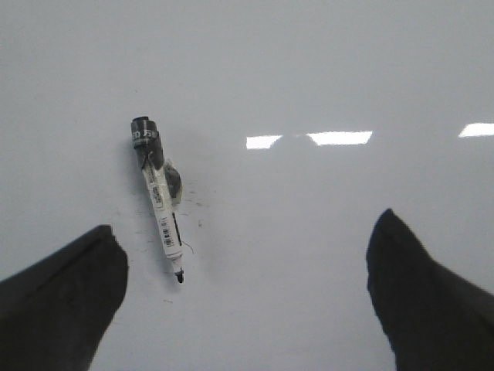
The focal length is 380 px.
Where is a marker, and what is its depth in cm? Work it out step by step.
Position in the image: (147, 141)
Opposite edges: (143, 116), (181, 248)
Apparent size = sqrt((181 - 143)^2 + (248 - 116)^2) = 137 px
Physical size: about 11.1 cm
Distance from the camera = focal length * physical size / apparent size = 380 * 11.1 / 137 = 30.8 cm
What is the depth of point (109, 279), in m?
0.10
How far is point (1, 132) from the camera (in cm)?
32.0
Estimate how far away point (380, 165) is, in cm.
33.7
